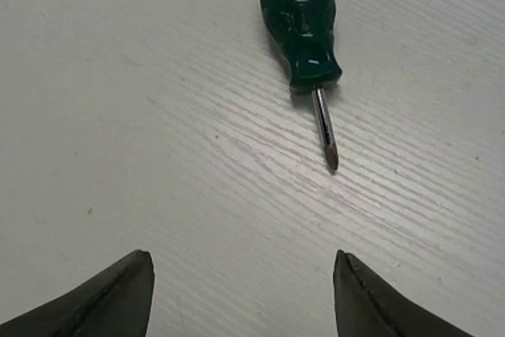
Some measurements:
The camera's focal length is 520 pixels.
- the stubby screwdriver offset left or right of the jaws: 20mm to the right
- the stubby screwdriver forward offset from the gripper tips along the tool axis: 135mm
